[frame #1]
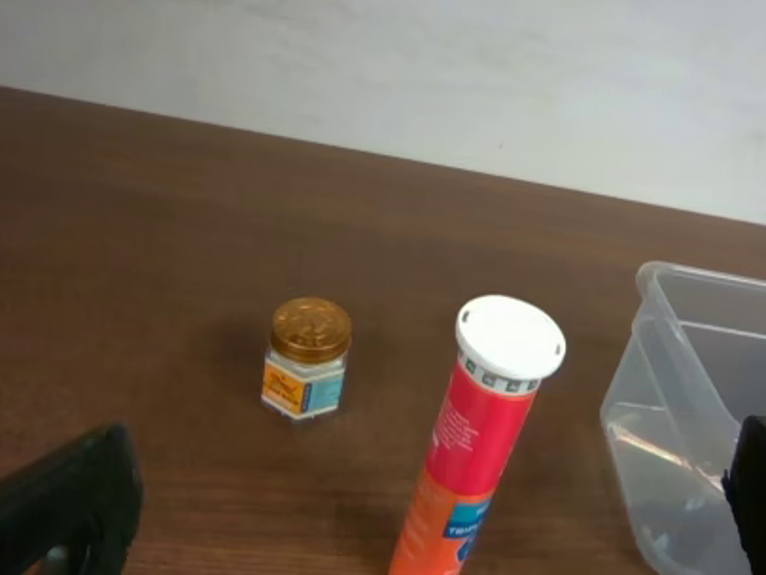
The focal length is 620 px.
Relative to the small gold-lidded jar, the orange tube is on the right in the image.
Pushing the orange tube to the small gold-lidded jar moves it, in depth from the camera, farther
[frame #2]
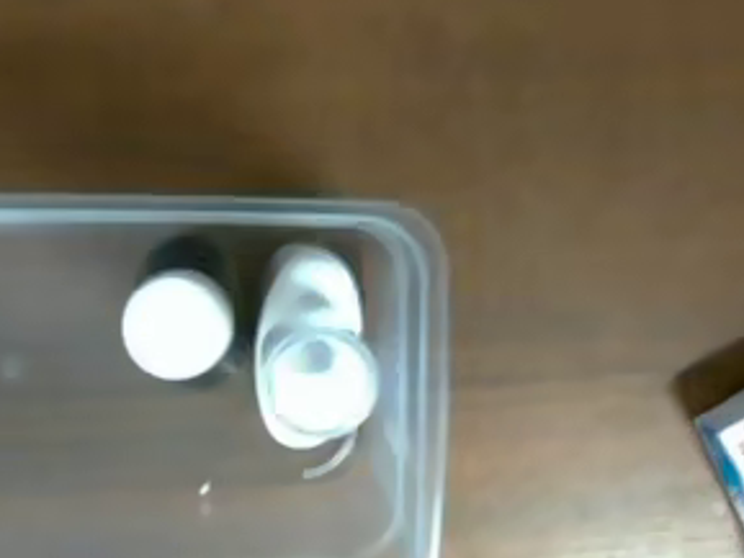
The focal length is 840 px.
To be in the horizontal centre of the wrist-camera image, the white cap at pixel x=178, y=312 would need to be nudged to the right.
